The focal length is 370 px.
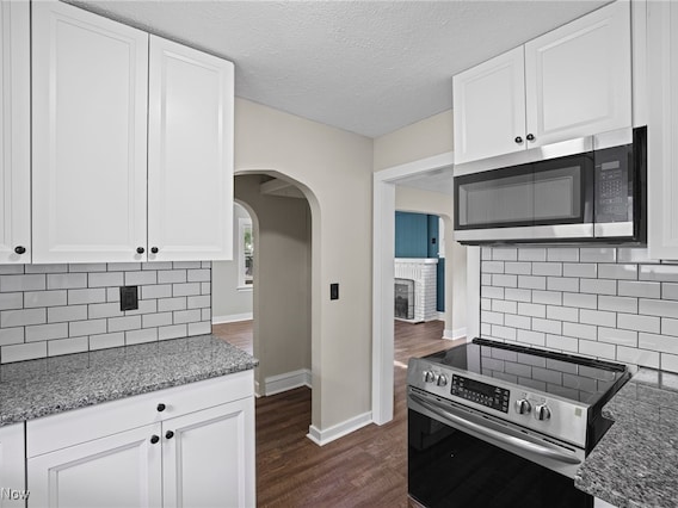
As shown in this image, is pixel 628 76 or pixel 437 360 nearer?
pixel 628 76

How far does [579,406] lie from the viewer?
1288 millimetres

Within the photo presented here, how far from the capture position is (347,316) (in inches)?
114

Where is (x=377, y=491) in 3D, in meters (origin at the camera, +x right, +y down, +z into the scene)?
(0.23, 1.43, 2.19)

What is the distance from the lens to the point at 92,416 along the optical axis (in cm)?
132

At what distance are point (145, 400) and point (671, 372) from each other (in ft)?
7.11

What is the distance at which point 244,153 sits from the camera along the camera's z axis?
234cm

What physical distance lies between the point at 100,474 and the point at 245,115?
1.97 meters

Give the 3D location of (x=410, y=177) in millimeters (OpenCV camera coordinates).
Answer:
(548, -594, 2810)

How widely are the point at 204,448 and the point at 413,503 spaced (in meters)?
1.06

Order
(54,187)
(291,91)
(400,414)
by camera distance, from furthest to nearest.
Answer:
(400,414) → (291,91) → (54,187)

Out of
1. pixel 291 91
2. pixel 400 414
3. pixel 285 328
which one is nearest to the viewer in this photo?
pixel 291 91

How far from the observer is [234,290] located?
23.8 ft

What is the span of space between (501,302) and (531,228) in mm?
744

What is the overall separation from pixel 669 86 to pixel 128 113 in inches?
80.7

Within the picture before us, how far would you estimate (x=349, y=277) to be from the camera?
9.54 feet

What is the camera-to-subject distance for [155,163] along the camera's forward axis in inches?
65.3

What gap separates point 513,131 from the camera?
5.49 ft

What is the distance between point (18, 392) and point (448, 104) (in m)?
2.57

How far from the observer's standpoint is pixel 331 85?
2098mm

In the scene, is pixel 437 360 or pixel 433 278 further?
pixel 433 278

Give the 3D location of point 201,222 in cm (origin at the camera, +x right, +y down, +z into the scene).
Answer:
(-67, -15, 178)
